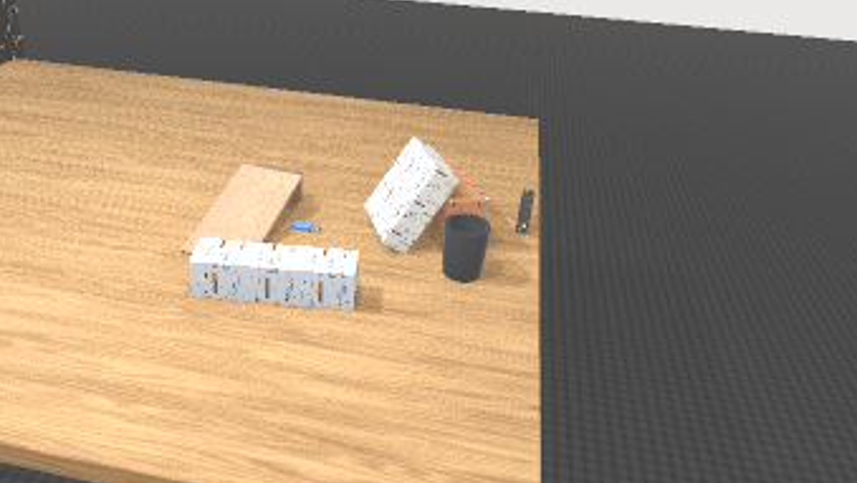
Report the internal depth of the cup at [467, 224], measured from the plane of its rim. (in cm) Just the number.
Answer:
7
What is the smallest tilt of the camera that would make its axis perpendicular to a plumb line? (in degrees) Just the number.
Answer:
31
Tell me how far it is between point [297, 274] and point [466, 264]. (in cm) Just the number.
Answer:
22
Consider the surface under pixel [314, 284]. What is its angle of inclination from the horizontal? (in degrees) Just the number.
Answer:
88
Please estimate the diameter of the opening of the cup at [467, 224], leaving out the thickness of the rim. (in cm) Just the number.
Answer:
5
